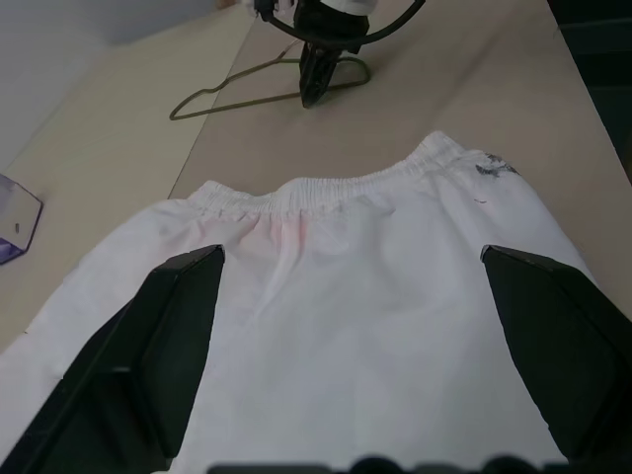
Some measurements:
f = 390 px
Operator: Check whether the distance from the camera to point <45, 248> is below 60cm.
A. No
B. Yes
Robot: B.
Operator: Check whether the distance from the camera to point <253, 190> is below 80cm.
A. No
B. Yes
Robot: B.
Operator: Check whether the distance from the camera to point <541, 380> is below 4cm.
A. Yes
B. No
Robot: B.
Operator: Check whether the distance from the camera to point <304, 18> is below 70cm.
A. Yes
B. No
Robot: A.
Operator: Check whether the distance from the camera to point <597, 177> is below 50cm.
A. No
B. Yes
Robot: B.
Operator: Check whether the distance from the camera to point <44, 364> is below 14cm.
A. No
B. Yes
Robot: A.
